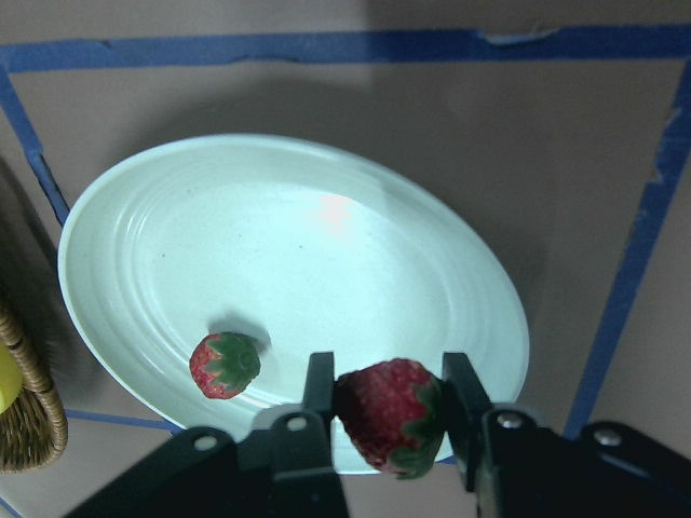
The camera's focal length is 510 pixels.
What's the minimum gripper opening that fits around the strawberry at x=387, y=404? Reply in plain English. Just about 0.027 meters.
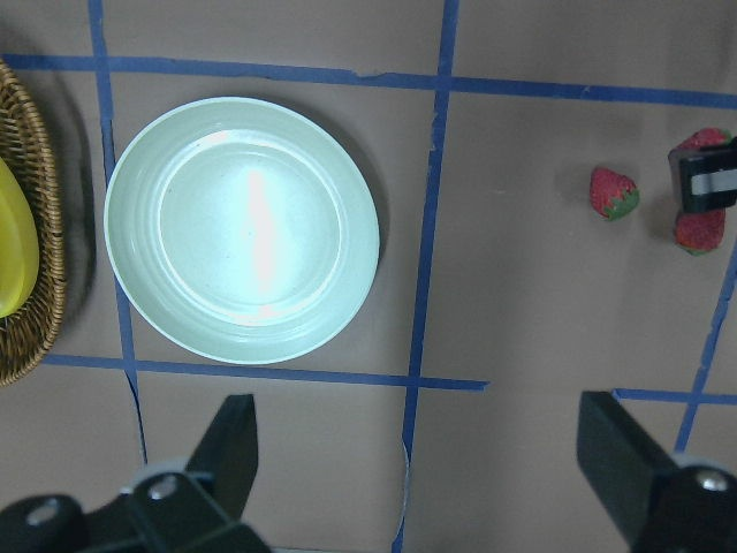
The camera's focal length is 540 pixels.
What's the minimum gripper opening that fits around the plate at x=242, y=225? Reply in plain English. Just about 0.197 meters.
